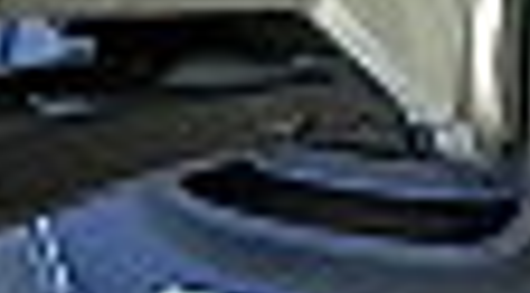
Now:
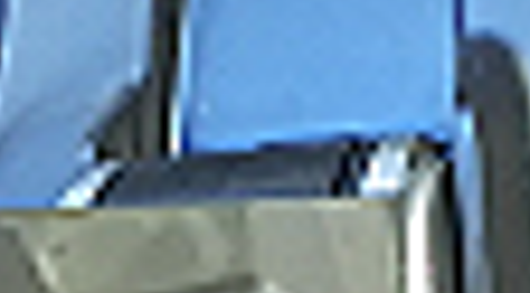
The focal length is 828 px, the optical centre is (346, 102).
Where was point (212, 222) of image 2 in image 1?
out of view
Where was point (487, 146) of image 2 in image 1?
out of view
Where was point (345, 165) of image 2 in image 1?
out of view
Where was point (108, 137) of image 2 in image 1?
out of view
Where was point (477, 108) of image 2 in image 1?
out of view
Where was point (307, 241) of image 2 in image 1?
out of view
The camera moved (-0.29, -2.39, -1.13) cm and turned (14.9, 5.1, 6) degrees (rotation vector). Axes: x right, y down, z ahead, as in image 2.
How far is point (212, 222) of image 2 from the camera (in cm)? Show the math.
Match in image 1: out of view, so can't triangulate
Estimated depth ~ 23.2 cm
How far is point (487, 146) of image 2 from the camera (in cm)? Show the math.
Match in image 1: out of view, so can't triangulate
Estimated depth ~ 38.9 cm
